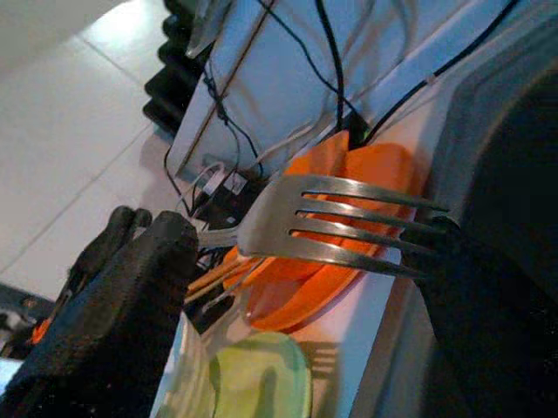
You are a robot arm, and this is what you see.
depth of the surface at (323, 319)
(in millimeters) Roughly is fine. 269 mm.
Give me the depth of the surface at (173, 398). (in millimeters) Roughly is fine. 242 mm.
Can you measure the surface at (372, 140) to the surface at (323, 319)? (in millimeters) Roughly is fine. 244 mm.
